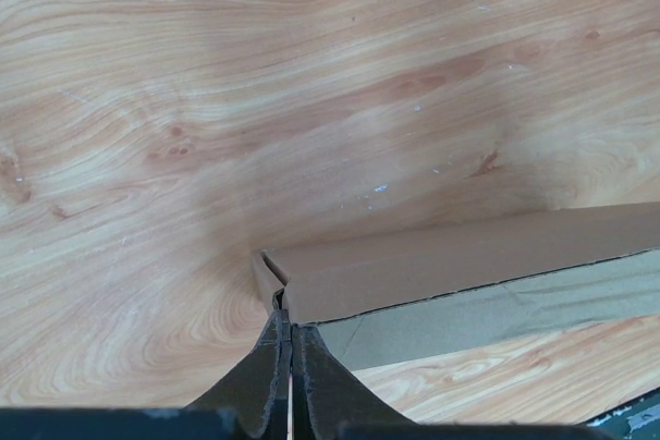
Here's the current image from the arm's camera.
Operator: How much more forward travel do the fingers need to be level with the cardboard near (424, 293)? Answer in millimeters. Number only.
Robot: 6
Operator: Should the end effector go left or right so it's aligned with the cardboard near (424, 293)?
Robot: right
